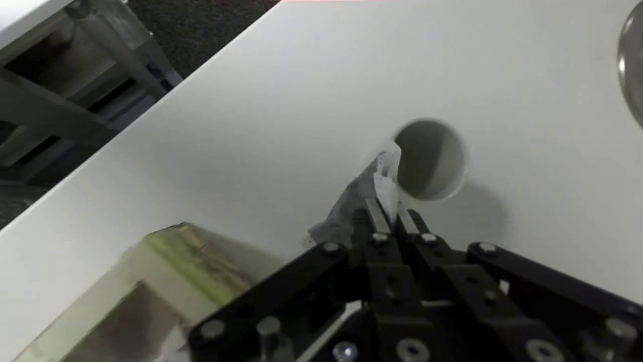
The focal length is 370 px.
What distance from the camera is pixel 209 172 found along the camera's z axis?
13.89 inches

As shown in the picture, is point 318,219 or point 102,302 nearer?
point 102,302

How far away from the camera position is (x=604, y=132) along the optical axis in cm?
44.7

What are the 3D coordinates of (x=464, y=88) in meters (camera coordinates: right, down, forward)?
(0.158, -0.104, 0.409)

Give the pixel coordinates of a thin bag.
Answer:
[346, 211]

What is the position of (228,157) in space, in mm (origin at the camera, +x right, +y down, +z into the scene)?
(-91, -24, 356)

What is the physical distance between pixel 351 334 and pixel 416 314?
0.051 feet

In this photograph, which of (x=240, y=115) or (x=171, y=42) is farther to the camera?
(x=171, y=42)

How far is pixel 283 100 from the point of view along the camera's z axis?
36.9 centimetres

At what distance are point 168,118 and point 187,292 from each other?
0.619 feet

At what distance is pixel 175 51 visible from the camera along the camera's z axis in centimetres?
133.7

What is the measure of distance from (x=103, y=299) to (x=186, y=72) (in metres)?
1.278

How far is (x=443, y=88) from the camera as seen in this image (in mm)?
403

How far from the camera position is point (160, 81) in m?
1.226

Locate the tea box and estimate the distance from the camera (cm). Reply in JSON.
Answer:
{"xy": [196, 264], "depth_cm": 25.1}

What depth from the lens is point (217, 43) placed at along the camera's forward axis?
4.491 ft

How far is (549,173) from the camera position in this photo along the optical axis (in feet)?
1.403

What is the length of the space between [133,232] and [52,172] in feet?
3.188

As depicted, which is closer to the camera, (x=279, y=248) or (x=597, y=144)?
(x=279, y=248)
